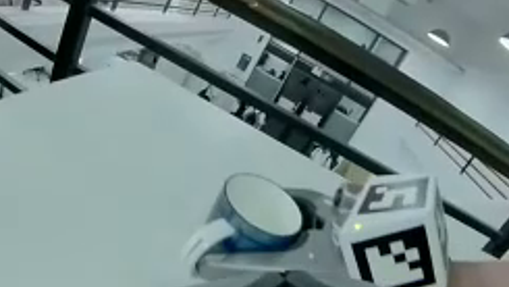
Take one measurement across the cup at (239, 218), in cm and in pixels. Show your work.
True span ~ 6.4 cm
Edge pixels: (231, 177), (246, 250)
Span in pixels = sqrt((246 - 231)**2 + (250 - 177)**2) = 75 px
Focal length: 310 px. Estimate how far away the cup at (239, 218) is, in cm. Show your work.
Distance from the camera = focal length * true span / span in pixels = 310 * 6.4 / 75 = 26.5 cm
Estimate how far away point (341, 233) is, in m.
0.208
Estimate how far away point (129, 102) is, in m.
0.472
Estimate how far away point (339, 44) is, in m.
0.689
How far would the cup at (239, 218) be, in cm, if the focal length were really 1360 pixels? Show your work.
Distance from the camera = focal length * true span / span in pixels = 1360 * 6.4 / 75 = 116.1 cm
